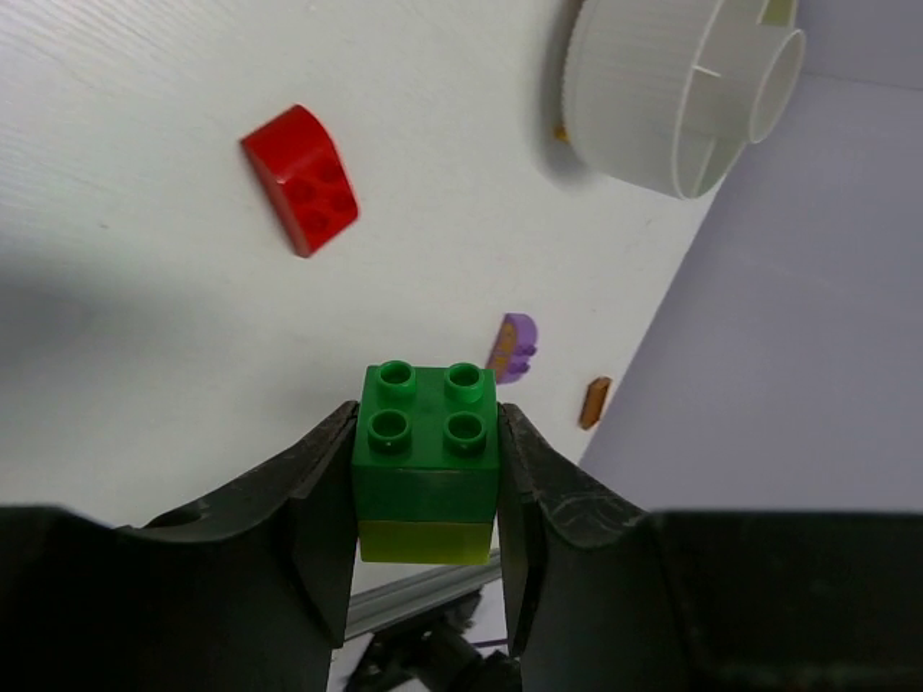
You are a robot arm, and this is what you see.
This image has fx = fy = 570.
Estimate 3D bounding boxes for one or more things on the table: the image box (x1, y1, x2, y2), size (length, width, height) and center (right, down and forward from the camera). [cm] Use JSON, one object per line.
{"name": "red toy block", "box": [241, 105, 359, 257], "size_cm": [5.3, 3.4, 1.9], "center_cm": [-7.1, -7.3, 24.9]}

